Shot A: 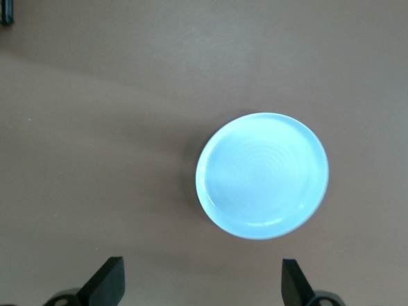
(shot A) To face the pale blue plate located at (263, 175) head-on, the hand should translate 0.070 m to the right and 0.023 m up.
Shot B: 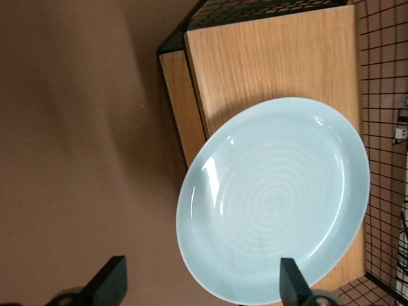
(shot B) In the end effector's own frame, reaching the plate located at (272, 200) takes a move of 0.054 m to the right, 0.023 m up and 0.074 m forward.
